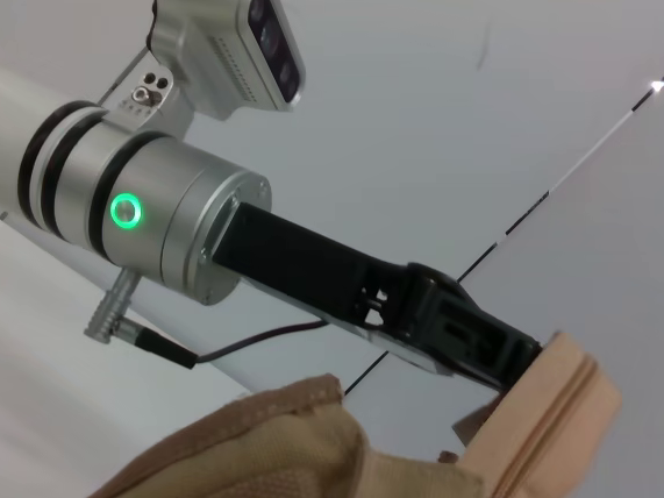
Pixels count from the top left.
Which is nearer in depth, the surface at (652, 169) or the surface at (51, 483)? The surface at (51, 483).
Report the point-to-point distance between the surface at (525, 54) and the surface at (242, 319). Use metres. ~0.385 meters.
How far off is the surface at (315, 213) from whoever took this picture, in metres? ~0.703 meters.
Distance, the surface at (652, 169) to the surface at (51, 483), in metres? ~0.565 meters.
